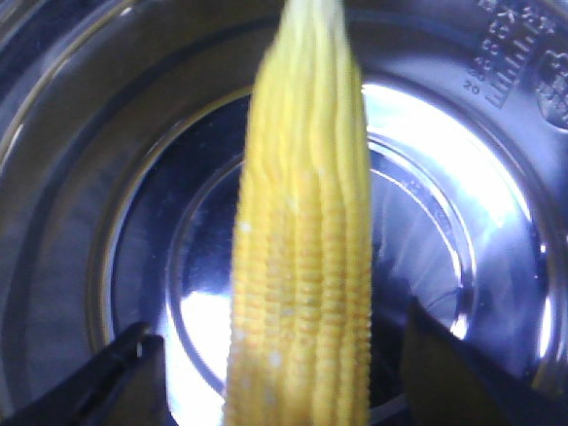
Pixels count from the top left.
depth from camera for the corn near (297, 398)
Its depth is about 9.9 cm.
